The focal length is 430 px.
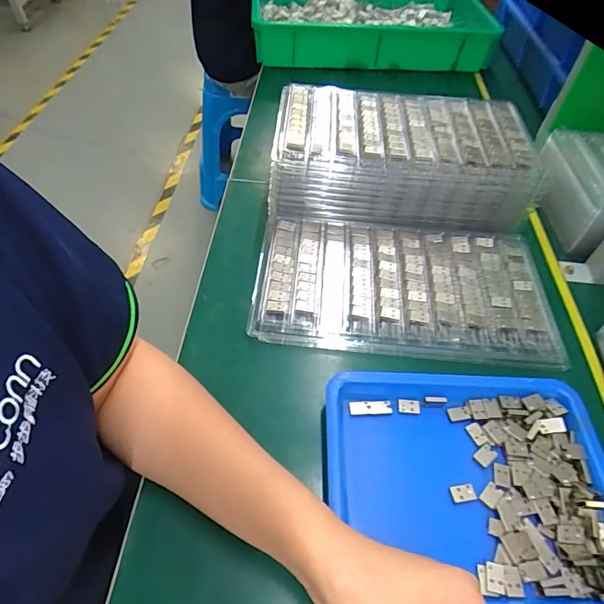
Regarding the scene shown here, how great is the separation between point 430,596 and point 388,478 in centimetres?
13.1

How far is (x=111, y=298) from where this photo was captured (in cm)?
28.9

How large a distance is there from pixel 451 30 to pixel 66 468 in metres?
0.827

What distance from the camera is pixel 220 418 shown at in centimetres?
30.6

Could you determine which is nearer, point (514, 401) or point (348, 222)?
point (514, 401)

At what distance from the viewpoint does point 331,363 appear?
1.356ft

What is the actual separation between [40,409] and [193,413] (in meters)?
0.108

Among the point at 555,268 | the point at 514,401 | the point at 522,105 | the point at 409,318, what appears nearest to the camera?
the point at 514,401

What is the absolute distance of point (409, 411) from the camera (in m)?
0.373

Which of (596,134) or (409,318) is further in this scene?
(596,134)

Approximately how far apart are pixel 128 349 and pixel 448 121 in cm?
43.2

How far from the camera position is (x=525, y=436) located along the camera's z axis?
0.356 meters

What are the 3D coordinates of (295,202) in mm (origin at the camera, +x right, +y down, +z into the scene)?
(-8, -114, 494)

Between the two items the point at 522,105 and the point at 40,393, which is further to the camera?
the point at 522,105

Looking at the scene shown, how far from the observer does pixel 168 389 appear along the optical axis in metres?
0.313

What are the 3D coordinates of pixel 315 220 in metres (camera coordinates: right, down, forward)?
(0.016, -0.095, 0.503)

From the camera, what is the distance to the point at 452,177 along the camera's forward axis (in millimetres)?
467

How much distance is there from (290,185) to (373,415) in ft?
0.854

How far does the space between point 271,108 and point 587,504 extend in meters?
0.635

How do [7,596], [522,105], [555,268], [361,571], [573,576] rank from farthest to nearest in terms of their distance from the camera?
1. [522,105]
2. [555,268]
3. [573,576]
4. [361,571]
5. [7,596]

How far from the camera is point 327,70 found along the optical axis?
2.608 feet

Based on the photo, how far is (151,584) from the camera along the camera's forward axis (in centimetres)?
28.8

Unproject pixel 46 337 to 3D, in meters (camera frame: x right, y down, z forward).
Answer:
(-0.128, 0.018, 0.218)
